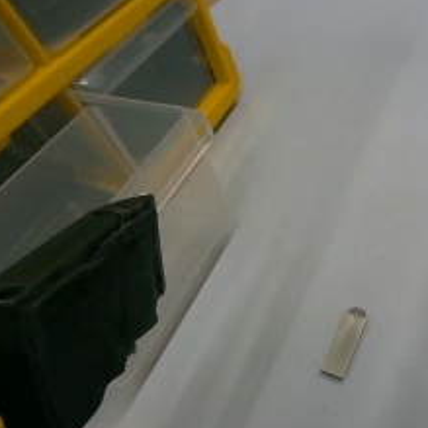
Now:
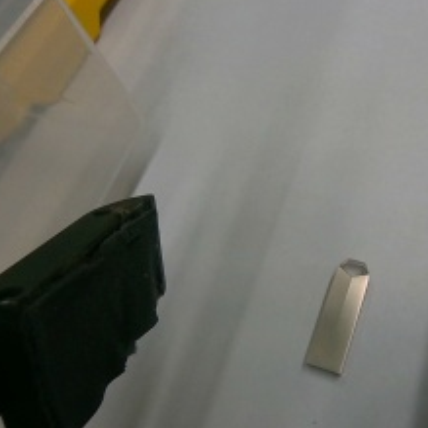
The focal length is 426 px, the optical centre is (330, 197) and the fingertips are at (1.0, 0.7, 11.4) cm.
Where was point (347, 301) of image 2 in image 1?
[350, 333]
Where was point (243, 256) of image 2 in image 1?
[285, 304]
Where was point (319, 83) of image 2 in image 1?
[347, 189]
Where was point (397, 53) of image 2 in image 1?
[402, 171]
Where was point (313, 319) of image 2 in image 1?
[328, 344]
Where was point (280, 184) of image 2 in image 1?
[314, 258]
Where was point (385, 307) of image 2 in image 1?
[376, 339]
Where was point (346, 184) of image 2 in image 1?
[358, 258]
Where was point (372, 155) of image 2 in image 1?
[378, 239]
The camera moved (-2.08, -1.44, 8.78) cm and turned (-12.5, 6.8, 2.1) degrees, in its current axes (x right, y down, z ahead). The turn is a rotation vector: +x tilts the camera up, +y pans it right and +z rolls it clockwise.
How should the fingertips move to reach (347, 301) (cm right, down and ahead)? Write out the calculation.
In image 1: (350, 333)
Lens distortion: small
Without the rotation = (350, 333) rotated by (12.5, -6.8, -2.1) degrees = (303, 236)
Shift in y = 236 − 301 = -65 px
Pixels from centre = 236 − 197 = 39 px
Depth = (focal length × move down − pixels from centre × move ahead) ÷ shift = (426 × (-1.44) − 39 × 8.78) ÷ (-65) = (-613.44 − 342.42) ÷ (-65) = -955.86 ÷ (-65) = 14.7 cm
Right of the camera = (x − centre x) × depth ÷ focal length = (347 − 330) × 14.7 ÷ 426 = 0.6 cm
Down from the camera = (y − centre y) × depth ÷ focal length = (301 − 197) × 14.7 ÷ 426 = 3.6 cm
Offset = (right, down, depth) − fingertips = (0.6, 3.6, 14.7) − (1.0, 0.7, 11.4) = (-0.4, 2.9, 3.3) cm
Between the fingers? no
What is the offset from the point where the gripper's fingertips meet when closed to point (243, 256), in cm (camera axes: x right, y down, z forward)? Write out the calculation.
In image 1: (285, 304)
Lens distortion: small
Without the rotation = (285, 304) rotated by (12.5, -6.8, -2.1) degrees = (237, 212)
Shift in y = 212 − 256 = -44 px
Pixels from centre = 212 − 197 = 15 px
Depth = (focal length × move down − pixels from centre × move ahead) ÷ shift = (426 × (-1.44) − 15 × 8.78) ÷ (-44) = (-613.44 − 131.7) ÷ (-44) = -745.14 ÷ (-44) = 16.9 cm
Right of the camera = (x − centre x) × depth ÷ focal length = (243 − 330) × 16.9 ÷ 426 = -3.5 cm
Down from the camera = (y − centre y) × depth ÷ focal length = (256 − 197) × 16.9 ÷ 426 = 2.3 cm
Offset = (right, down, depth) − fingertips = (-3.5, 2.3, 16.9) − (1.0, 0.7, 11.4) = (-4.5, 1.6, 5.5) cm
Between the fingers? no
